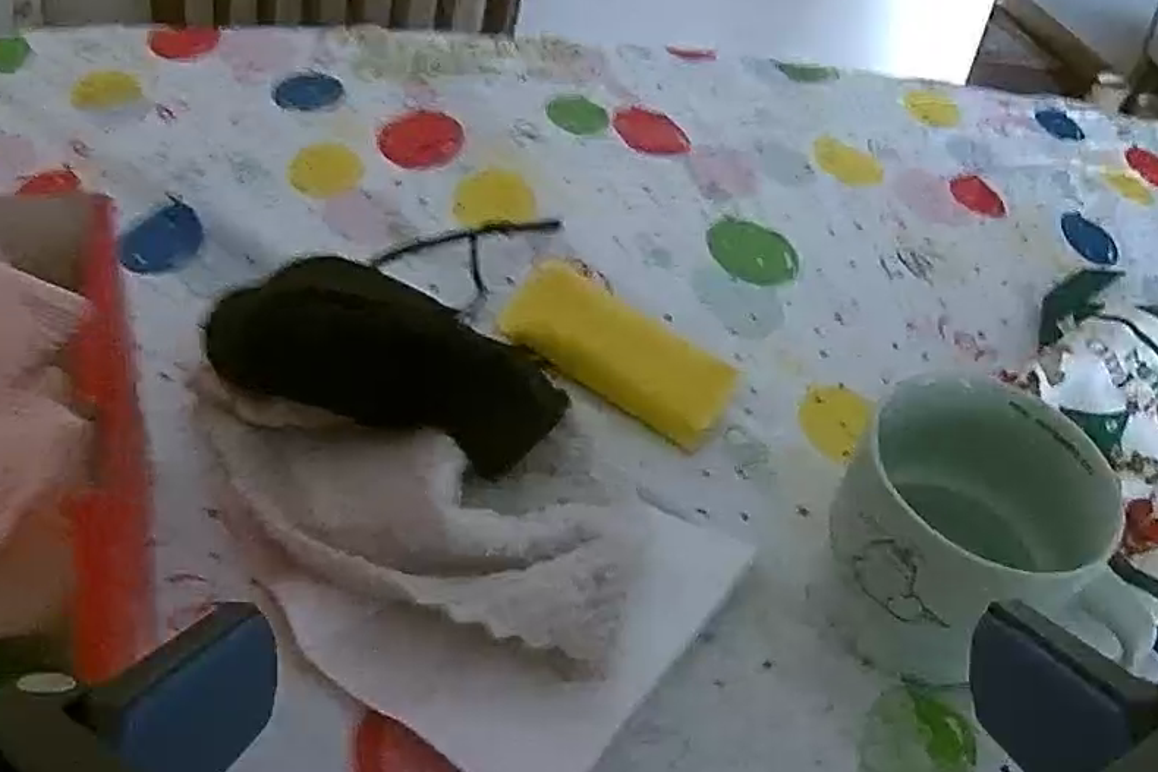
Query: If the box drawn around the yellow sponge is expanded until it covers the black fabric pouch too, which vertical edge of the box stays where it was, the right or left one?
Result: right
Query: Seen by the camera, which item is not farther left, the black fabric pouch or the yellow sponge?
Result: the yellow sponge
